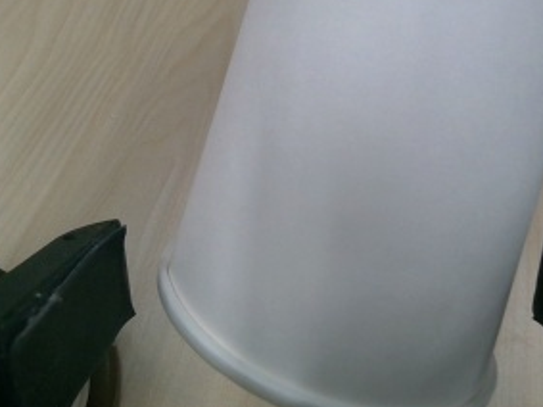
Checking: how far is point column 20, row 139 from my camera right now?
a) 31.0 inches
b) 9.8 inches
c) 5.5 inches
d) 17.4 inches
b) 9.8 inches
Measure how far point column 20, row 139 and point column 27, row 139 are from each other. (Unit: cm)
0.4 centimeters.
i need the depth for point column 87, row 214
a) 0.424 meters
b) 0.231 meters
b) 0.231 meters
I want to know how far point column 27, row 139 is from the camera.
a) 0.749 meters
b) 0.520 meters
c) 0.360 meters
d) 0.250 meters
d) 0.250 meters
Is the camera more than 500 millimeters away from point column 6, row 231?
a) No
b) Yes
a) No
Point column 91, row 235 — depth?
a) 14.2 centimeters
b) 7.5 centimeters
b) 7.5 centimeters
